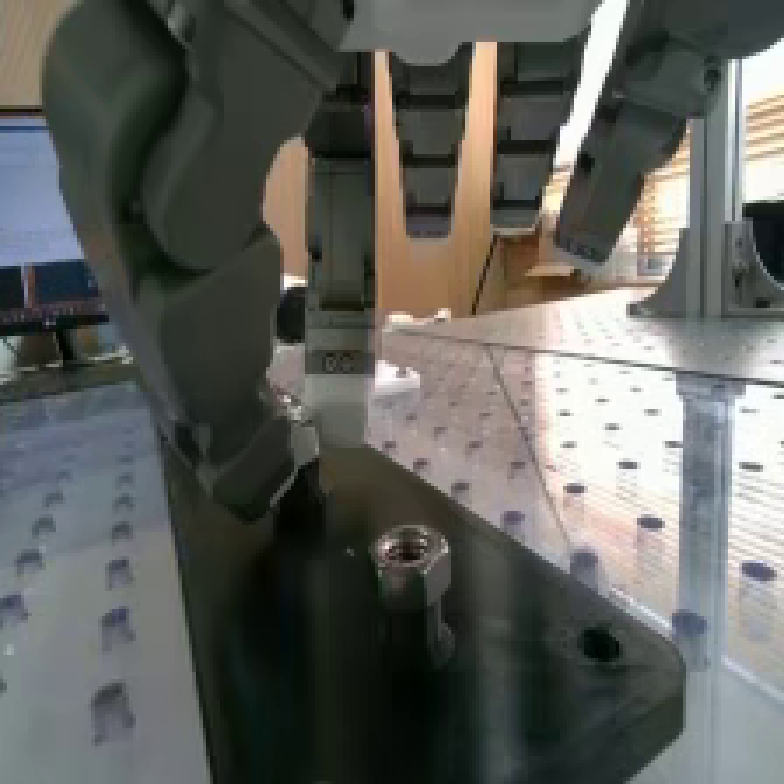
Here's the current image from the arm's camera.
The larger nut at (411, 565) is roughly 12 mm across.
